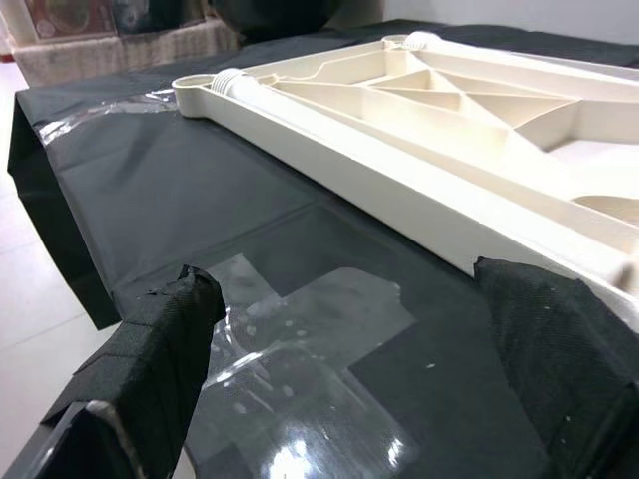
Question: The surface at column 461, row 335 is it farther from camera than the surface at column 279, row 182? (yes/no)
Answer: No.

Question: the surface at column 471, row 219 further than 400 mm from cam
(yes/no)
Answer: No.

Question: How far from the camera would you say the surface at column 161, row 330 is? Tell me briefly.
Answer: Estimated at 75 mm.

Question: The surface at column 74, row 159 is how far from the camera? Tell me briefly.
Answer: Approximately 400 mm.

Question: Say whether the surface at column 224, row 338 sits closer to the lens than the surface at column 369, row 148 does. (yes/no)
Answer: Yes.

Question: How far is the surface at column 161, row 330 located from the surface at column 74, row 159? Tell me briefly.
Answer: Around 404 mm.

